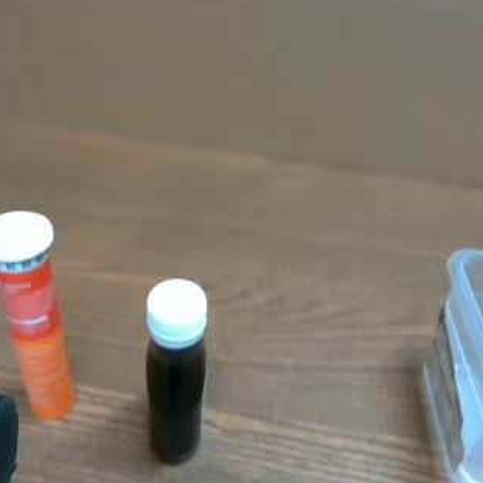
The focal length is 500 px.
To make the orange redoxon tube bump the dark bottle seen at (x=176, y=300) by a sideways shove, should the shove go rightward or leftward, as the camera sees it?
Rightward
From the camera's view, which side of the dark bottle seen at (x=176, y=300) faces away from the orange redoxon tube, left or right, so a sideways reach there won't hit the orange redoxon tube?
Right
